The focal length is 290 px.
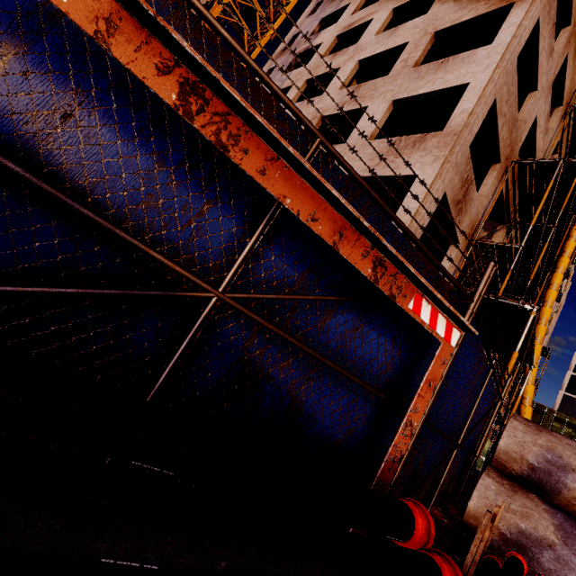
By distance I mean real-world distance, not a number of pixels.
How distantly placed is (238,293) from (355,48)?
20305mm

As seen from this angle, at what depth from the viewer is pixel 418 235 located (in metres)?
8.62

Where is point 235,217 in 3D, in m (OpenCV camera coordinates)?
(-0.30, -0.40, 1.65)

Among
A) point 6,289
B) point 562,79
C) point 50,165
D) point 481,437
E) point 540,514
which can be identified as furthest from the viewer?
point 562,79

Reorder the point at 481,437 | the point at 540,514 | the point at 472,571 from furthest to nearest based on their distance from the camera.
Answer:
the point at 481,437, the point at 540,514, the point at 472,571

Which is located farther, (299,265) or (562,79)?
(562,79)

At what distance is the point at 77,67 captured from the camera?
128cm

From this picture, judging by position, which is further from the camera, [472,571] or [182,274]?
[472,571]

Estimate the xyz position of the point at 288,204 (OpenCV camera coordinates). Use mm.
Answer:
(2, -404, 1396)

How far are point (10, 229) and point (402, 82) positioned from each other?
1479cm

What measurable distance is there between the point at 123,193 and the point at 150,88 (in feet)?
1.61

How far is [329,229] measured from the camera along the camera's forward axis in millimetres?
1511

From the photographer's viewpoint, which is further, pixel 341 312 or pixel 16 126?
pixel 341 312

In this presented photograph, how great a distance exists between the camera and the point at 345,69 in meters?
15.6

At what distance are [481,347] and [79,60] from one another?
421 cm

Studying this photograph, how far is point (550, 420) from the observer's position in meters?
14.2

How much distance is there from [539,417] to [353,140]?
53.4 feet

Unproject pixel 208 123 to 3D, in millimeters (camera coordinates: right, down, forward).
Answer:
(-333, -687, 1205)

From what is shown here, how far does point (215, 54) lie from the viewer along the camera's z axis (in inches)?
60.1

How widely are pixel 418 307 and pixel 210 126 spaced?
1547mm

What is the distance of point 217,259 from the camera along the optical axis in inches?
64.1

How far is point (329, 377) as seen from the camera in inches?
79.1

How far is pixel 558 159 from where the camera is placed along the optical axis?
35.8ft
